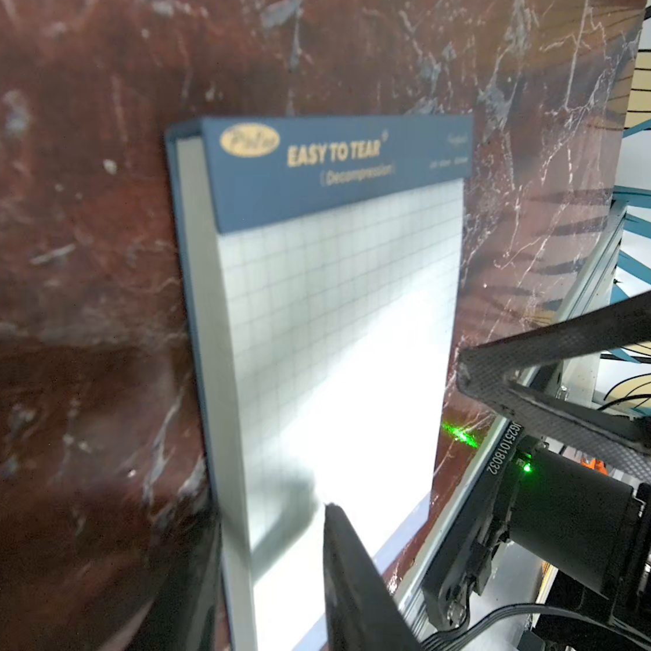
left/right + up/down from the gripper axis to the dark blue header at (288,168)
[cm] 0.4 to the right, 7.5 up
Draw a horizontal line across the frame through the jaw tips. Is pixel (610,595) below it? yes
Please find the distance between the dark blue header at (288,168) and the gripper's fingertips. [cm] 7.7
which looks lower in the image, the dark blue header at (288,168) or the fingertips the fingertips
